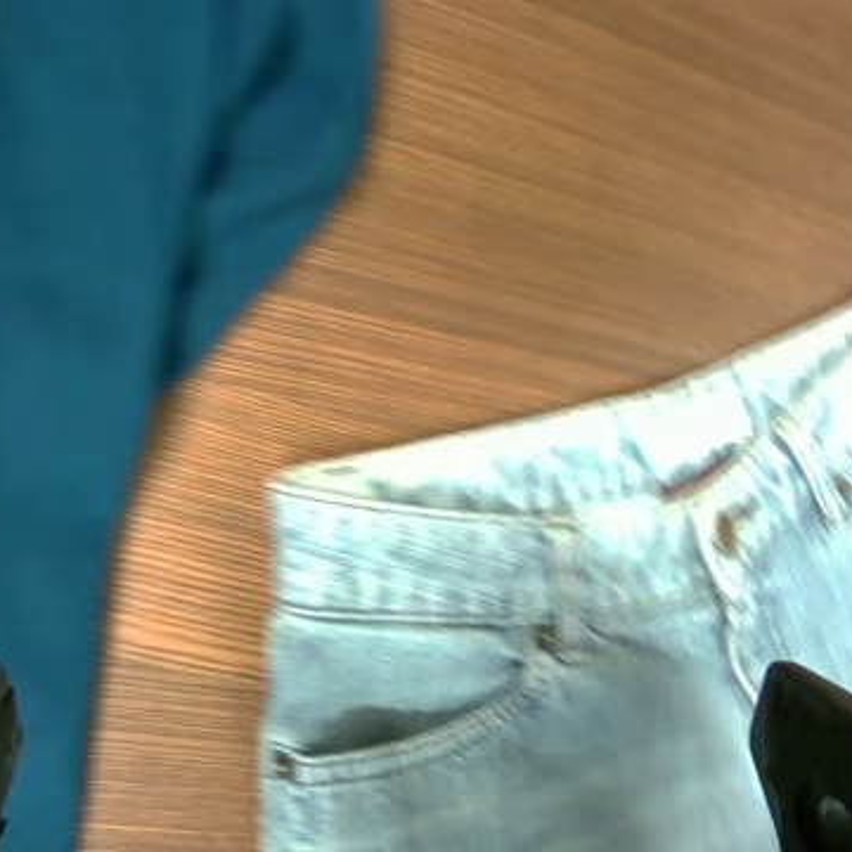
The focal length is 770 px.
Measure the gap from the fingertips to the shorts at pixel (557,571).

221 mm

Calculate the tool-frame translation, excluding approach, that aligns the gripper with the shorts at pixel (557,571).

right: 66 mm and down: 113 mm

